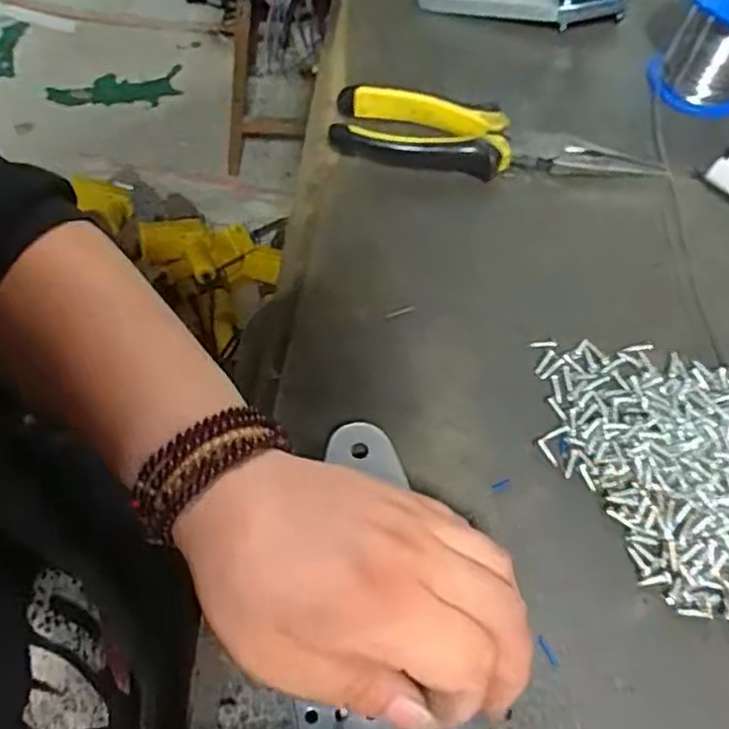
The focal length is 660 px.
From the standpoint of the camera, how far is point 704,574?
285mm

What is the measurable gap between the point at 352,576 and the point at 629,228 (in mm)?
264

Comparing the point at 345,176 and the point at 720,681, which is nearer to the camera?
the point at 720,681

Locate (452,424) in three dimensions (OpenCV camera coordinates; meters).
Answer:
(0.043, 0.029, 0.322)

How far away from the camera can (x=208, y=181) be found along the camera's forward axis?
133.7 centimetres

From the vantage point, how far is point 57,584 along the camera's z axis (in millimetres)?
241

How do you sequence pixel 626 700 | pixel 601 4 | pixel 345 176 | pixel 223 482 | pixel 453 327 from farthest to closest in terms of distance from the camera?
pixel 601 4 > pixel 345 176 > pixel 453 327 > pixel 626 700 > pixel 223 482

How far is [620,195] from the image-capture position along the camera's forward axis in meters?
0.381

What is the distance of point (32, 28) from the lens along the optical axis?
1465 mm

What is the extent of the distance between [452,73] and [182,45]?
1240mm

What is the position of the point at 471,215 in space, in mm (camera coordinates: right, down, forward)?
(62, -86, 378)

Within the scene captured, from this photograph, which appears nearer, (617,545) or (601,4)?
(617,545)

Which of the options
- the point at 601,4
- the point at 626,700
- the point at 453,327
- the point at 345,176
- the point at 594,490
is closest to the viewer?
the point at 626,700

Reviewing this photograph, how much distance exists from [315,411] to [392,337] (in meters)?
0.057

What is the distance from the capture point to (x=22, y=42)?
58.07 inches

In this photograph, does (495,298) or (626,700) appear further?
(495,298)

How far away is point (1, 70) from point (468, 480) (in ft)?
5.323

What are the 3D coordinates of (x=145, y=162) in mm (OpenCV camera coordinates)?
(-461, -426, 1384)

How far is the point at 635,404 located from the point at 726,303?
0.270 ft

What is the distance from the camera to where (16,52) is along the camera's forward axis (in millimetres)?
1471

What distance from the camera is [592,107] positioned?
0.430m

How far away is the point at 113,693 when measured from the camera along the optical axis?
0.247 m

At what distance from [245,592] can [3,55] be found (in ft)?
5.501
